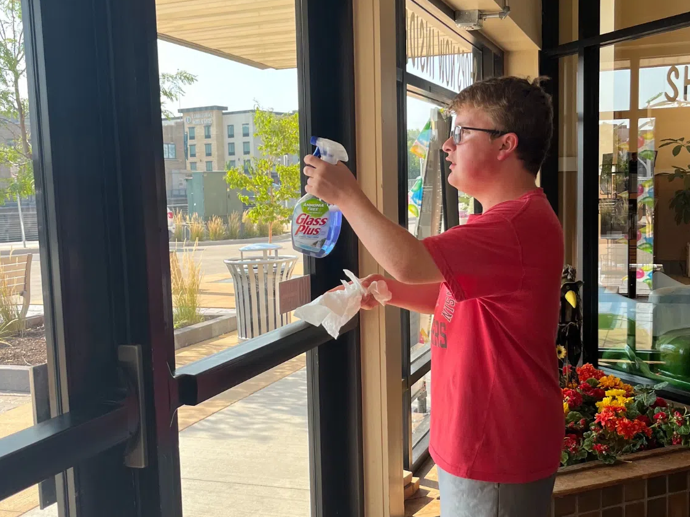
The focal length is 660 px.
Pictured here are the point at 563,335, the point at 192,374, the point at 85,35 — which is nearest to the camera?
the point at 85,35

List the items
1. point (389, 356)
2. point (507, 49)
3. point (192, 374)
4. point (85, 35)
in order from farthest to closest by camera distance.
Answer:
point (507, 49), point (389, 356), point (192, 374), point (85, 35)

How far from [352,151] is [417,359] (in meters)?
1.40

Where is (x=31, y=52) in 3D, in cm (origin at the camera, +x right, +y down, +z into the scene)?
(-51, -34, 107)

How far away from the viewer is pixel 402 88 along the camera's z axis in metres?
2.81

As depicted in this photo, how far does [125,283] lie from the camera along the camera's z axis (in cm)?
122

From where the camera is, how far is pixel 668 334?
390 centimetres

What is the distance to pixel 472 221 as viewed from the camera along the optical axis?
1396 millimetres

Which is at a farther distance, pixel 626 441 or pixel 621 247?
pixel 621 247

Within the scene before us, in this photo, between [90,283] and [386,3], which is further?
[386,3]

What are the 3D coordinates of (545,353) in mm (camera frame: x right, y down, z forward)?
(464, 221, 1522)

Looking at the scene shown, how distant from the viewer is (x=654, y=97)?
3.93m

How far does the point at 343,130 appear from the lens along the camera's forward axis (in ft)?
6.97

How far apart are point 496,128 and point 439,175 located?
1.83 metres

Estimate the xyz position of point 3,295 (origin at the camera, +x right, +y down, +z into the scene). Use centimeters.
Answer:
(-55, 6, 106)

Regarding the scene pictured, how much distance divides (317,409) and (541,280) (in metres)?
0.96

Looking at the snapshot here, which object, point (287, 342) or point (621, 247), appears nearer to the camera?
point (287, 342)

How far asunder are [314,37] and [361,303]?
89cm

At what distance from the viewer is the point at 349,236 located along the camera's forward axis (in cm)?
215

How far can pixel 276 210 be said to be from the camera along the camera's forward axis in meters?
1.91

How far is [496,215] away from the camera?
1393 millimetres

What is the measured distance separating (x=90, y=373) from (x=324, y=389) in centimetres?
108

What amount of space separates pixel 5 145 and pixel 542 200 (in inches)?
42.5
